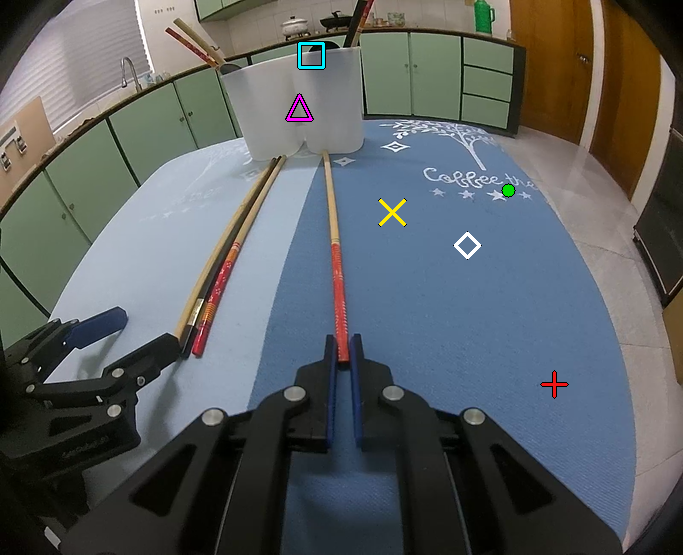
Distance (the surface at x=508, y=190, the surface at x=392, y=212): 12.1 cm
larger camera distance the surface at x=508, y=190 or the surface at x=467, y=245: The surface at x=508, y=190
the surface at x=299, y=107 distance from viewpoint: 23.6 cm
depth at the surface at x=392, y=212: 19.1 cm
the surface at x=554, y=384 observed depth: 9.4 cm
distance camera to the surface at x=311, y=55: 17.8 cm
